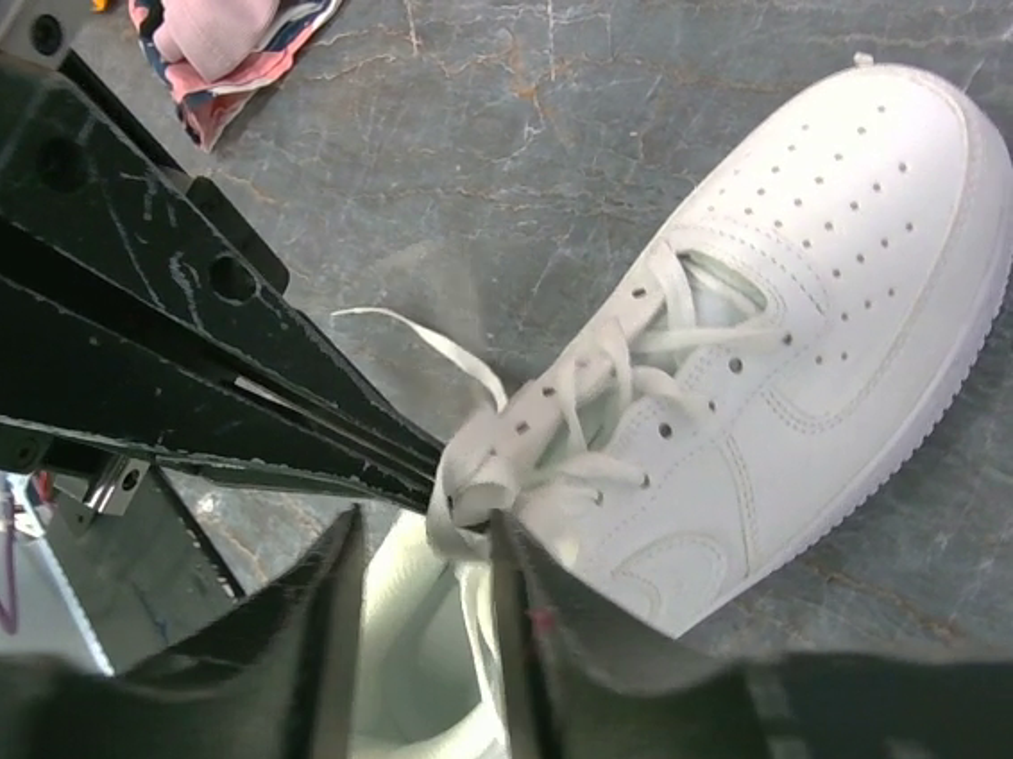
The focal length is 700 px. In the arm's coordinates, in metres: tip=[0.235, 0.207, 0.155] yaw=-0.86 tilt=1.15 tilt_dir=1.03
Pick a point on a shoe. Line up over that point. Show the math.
Shoe: at (791, 335)
Going straight down, the gripper lands at: (437, 529)
Gap right in the image: about 0.064 m
Gap up in the image: about 0.049 m
Image right, in the arm's axes = (cos(yaw), sin(yaw)) = (cos(-0.86), sin(-0.86)) = (0.652, -0.758)
Image up, in the arm's axes = (-sin(yaw), cos(yaw)) = (0.758, 0.652)
Move = gap right * image right + gap up * image up = 0.064 * (0.652, -0.758) + 0.049 * (0.758, 0.652) = (0.079, -0.017) m
Goal = tip + move = (0.235, 0.207) + (0.079, -0.017) = (0.314, 0.190) m
Length of the move = sqrt(0.079^2 + (-0.017)^2) = 0.081 m
Lined up before the move (within 0.02 m)? 0.081 >= 0.02, so no
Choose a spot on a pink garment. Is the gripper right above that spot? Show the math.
Pink garment: at (212, 34)
Going straight down, the gripper lands at: (437, 529)
Gap right in the image: about -0.223 m
Gap up in the image: about 0.295 m
Image right, in the arm's axes = (cos(yaw), sin(yaw)) = (cos(-0.86), sin(-0.86)) = (0.652, -0.758)
Image up, in the arm's axes = (-sin(yaw), cos(yaw)) = (0.758, 0.652)
Move = gap right * image right + gap up * image up = -0.223 * (0.652, -0.758) + 0.295 * (0.758, 0.652) = (0.078, 0.361) m
Goal = tip + move = (0.235, 0.207) + (0.078, 0.361) = (0.313, 0.568) m
Length of the move = sqrt(0.078^2 + 0.361^2) = 0.369 m
Lined up (within 0.02 m)? 0.369 >= 0.02, so no
